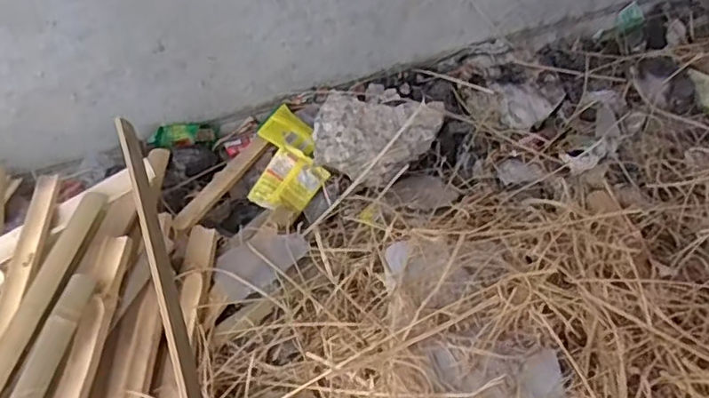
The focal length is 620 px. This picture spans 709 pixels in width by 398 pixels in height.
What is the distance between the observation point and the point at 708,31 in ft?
4.218

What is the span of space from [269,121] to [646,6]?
0.839 m

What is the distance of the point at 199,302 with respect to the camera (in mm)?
886

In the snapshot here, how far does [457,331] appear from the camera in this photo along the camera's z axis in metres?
0.753

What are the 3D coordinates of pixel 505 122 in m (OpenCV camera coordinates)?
(0.269, -0.137, 1.115)

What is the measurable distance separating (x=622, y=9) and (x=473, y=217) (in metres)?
0.678

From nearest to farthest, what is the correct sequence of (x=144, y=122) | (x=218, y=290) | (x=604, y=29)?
(x=218, y=290)
(x=144, y=122)
(x=604, y=29)

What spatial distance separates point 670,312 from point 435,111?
0.499m

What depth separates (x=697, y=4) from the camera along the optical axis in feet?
4.335

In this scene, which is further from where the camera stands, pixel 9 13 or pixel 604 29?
pixel 604 29

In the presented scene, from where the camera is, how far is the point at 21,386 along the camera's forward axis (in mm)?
709

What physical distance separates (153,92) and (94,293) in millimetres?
424

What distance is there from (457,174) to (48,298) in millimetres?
639

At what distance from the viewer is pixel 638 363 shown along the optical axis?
0.724 meters

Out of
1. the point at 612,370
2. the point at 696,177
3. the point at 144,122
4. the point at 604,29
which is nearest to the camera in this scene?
the point at 612,370

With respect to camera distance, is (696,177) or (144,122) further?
(144,122)

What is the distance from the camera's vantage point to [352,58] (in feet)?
3.882

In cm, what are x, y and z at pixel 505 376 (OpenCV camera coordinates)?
(16.9, 19.8, 69.9)

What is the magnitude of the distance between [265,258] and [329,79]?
16.19 inches

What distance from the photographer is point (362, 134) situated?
1047 millimetres

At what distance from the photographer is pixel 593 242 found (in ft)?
2.659

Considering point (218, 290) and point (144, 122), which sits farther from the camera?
point (144, 122)

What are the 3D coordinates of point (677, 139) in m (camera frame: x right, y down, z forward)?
(0.571, -0.106, 1.103)
